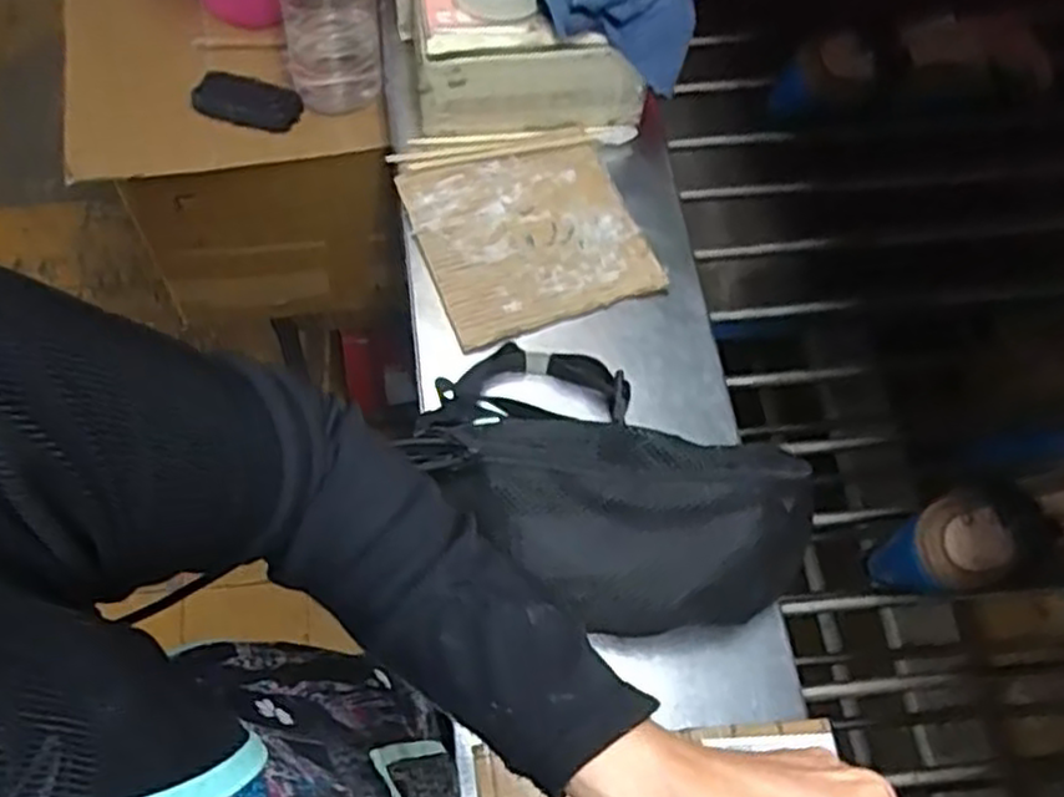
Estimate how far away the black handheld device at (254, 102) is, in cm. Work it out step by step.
Edge pixels: (191, 90), (303, 114)
Actual span ≈ 11.5 cm
Span in the image = √((303 − 191)² + (114 − 90)²) = 115 px
Focal length ≈ 870 px
Distance from the camera = focal length × actual span ÷ span in the image = 870 × 11.5 ÷ 115 = 87.0 cm
